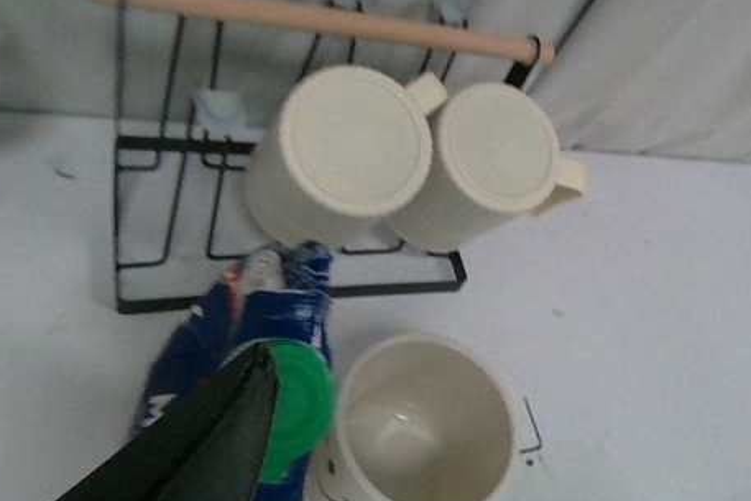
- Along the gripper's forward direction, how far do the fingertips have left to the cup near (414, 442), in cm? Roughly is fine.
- 19 cm
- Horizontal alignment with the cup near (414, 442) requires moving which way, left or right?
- left
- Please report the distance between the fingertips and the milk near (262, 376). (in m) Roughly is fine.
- 0.04 m
